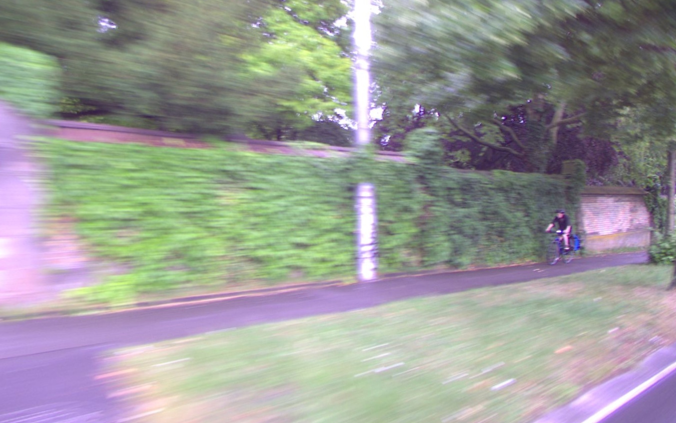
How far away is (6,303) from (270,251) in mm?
4001

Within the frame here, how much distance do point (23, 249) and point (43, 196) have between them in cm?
67

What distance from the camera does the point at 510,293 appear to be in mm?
8411

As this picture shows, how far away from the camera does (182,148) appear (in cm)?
758

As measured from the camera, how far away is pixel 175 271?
746 cm

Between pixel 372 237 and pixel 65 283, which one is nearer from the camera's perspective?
pixel 65 283

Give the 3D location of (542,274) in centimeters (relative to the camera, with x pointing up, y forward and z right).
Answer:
(-142, 1199, 477)

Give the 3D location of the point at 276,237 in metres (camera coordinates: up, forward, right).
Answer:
(-0.44, 8.63, -1.08)

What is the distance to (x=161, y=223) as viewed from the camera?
23.8 feet

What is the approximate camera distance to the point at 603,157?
26.2 meters

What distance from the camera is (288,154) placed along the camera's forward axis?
9072 millimetres

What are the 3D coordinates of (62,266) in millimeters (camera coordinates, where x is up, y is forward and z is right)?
(-708, 6434, -3704)

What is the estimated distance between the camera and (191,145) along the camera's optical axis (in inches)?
303

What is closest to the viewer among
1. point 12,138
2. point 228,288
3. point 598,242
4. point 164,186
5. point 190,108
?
point 12,138

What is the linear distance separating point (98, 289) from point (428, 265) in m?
7.43

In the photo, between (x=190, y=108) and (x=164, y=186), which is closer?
(x=164, y=186)

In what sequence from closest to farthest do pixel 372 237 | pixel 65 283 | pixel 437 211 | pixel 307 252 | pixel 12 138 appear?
1. pixel 12 138
2. pixel 65 283
3. pixel 307 252
4. pixel 372 237
5. pixel 437 211

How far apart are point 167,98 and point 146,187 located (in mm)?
1384

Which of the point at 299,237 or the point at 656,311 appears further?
the point at 299,237

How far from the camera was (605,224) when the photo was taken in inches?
787

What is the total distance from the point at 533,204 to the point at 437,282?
703cm

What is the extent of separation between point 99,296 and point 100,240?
764mm

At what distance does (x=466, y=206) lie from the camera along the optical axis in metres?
12.6
